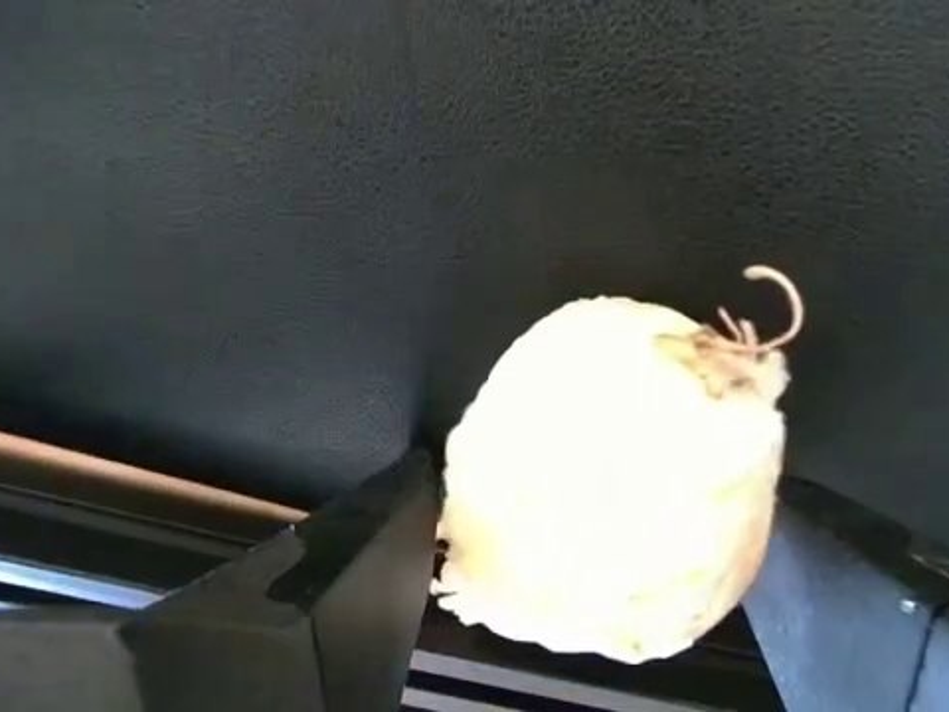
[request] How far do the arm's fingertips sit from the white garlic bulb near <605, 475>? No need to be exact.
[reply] 25 mm.
